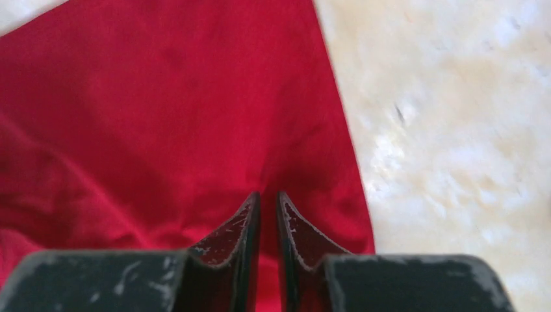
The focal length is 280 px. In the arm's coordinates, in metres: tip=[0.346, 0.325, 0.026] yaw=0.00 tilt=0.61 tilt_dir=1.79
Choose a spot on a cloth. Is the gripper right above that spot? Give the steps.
Cloth: pixel (171, 108)
Spot straight below the gripper: (270, 192)
Offset right in the picture ≈ -0.053 m
Offset up in the picture ≈ 0.044 m
Picture right, in the arm's axes = (cos(yaw), sin(yaw)) = (cos(0.00), sin(0.00)) = (1.000, 0.000)
Picture up, in the arm's axes = (-sin(yaw), cos(yaw)) = (0.000, 1.000)
Move = offset right × picture right + offset up × picture up = -0.053 × (1.000, 0.000) + 0.044 × (0.000, 1.000) = (-0.053, 0.044) m
Goal = tip + move = (0.346, 0.325) + (-0.053, 0.044) = (0.293, 0.369) m
Distance to move = √((-0.053)² + 0.044²) = 0.069 m
Lined up (within 0.02 m)? 0.069 ≥ 0.02, so no
